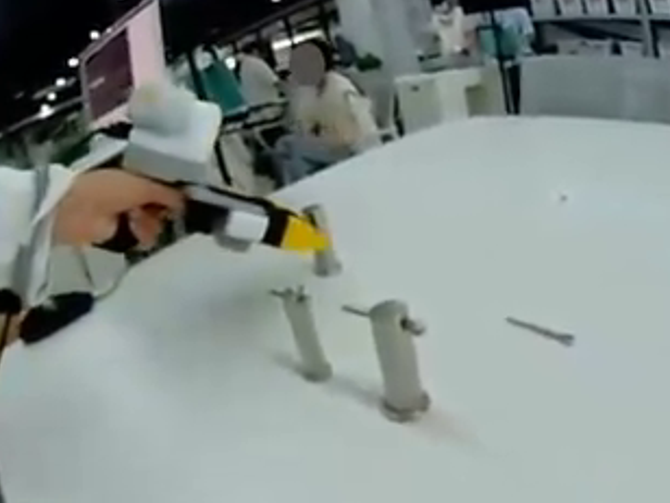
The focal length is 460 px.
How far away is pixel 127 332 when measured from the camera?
1.401 feet

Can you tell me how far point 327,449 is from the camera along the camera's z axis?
0.227 meters

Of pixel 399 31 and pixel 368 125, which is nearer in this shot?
pixel 368 125

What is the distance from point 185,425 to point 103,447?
65 mm

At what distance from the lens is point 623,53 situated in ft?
12.396

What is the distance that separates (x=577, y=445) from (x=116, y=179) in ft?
1.107

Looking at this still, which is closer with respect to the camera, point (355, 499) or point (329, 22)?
point (355, 499)

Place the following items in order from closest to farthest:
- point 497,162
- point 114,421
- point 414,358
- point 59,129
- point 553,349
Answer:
point 414,358 → point 553,349 → point 114,421 → point 497,162 → point 59,129

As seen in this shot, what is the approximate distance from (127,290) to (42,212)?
274 millimetres

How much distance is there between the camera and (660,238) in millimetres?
352

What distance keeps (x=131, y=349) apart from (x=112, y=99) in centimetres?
65.0

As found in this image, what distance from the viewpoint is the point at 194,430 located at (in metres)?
0.265

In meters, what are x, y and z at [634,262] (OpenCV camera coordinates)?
(0.247, -0.001, 0.326)

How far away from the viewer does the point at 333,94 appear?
224.4 cm

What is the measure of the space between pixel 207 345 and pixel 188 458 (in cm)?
13.2

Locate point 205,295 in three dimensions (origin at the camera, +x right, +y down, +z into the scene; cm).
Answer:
(-13.3, 4.3, 46.2)

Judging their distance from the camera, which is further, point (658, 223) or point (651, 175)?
point (651, 175)

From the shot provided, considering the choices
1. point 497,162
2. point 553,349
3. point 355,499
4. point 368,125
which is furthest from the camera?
point 368,125

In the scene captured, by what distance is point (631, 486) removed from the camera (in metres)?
0.155

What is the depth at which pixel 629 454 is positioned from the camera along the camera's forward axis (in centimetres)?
17.1

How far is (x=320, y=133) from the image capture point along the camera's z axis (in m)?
2.325

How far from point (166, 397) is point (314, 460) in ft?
0.465

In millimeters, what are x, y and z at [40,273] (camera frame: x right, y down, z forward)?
(-222, 8, 298)
